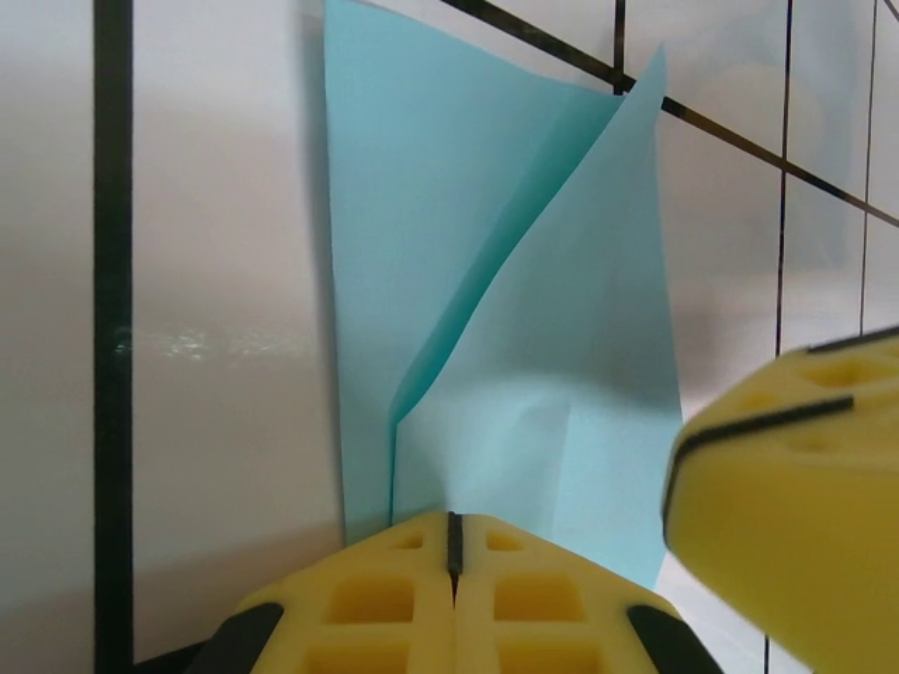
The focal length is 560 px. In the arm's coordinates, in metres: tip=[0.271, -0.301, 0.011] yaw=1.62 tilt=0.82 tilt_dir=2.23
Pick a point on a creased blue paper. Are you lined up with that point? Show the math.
Creased blue paper: pixel (471, 281)
Spot straight below the gripper: (439, 535)
Gap right in the picture ≈ 0.007 m
Gap up in the picture ≈ 0.045 m
Picture right, in the arm's axes = (cos(yaw), sin(yaw)) = (cos(1.62), sin(1.62)) = (-0.049, 0.999)
Picture up, in the arm's axes = (-sin(yaw), cos(yaw)) = (-0.999, -0.049)
Move = gap right * picture right + gap up * picture up = 0.007 * (-0.049, 0.999) + 0.045 * (-0.999, -0.049) = (-0.045, 0.005) m
Target = tip + move = (0.271, -0.301) + (-0.045, 0.005) = (0.226, -0.296) m
Distance to move = sqrt((-0.045)^2 + 0.005^2) = 0.045 m
Lined up (within 0.02 m)? 0.045 >= 0.02, so no
